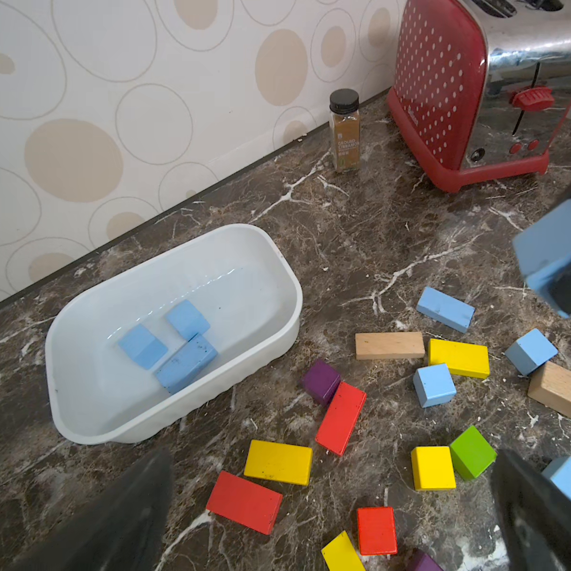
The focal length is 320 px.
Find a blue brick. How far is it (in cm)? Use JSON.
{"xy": [446, 309], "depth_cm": 37.3}
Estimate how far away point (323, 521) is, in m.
0.283
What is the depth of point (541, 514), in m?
0.073
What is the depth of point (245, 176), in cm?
54.1
